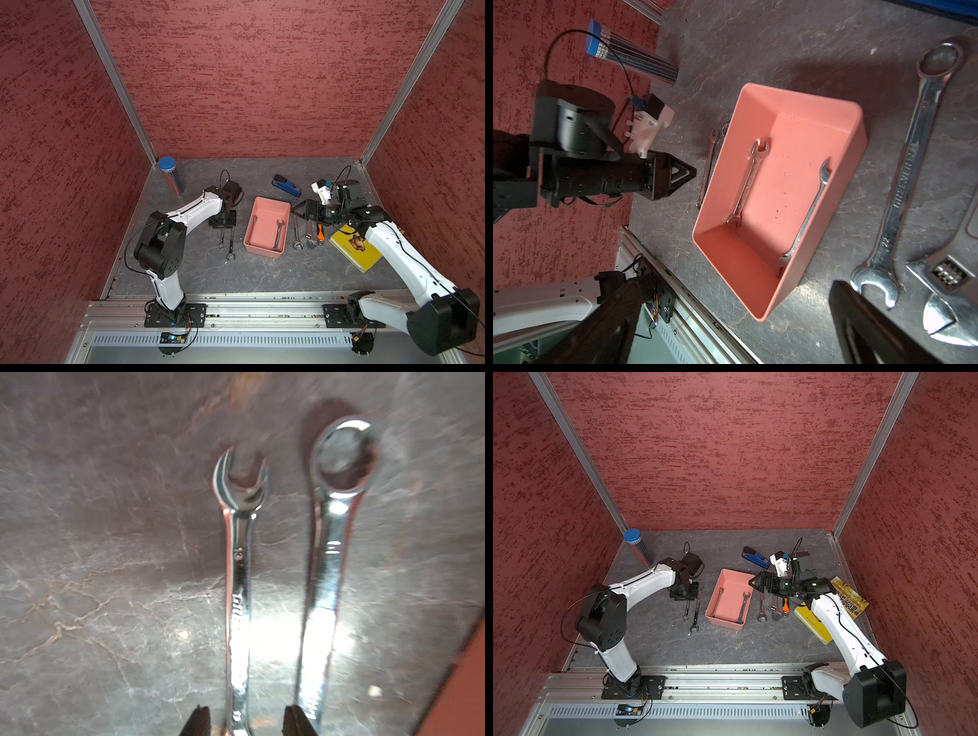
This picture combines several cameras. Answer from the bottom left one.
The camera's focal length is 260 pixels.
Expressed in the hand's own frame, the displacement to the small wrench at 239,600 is 0.004 metres left, 0.015 metres up and 0.052 metres forward.
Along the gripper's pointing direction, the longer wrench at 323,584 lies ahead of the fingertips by 0.051 metres.
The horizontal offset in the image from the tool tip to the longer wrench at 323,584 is 0.038 metres right.
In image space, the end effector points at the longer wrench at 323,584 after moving up.
